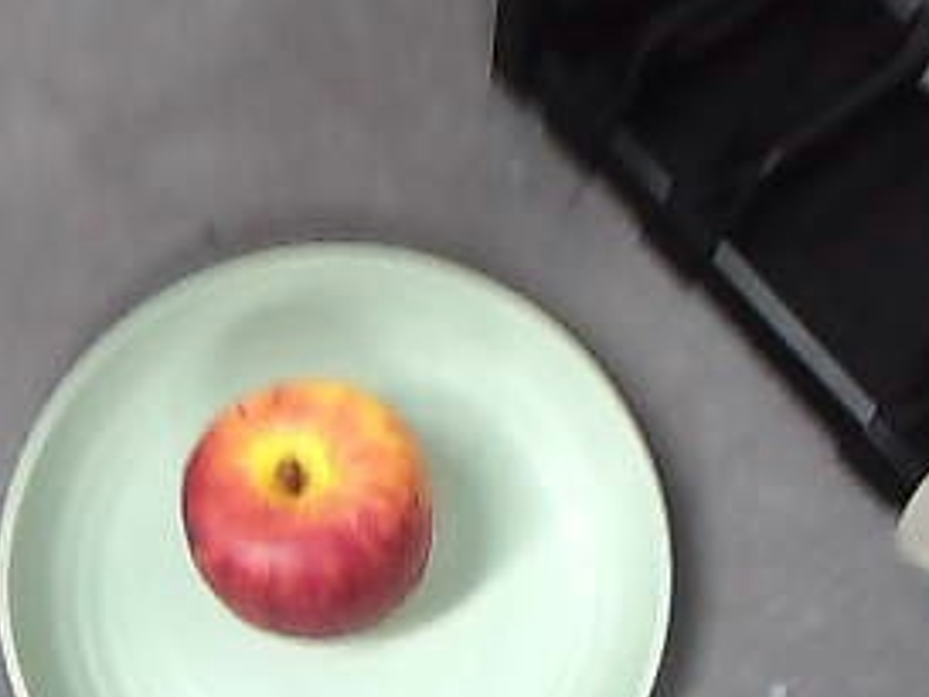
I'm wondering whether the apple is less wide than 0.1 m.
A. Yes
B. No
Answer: A. Yes
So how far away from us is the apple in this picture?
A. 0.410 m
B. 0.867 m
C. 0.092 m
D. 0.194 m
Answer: A. 0.410 m
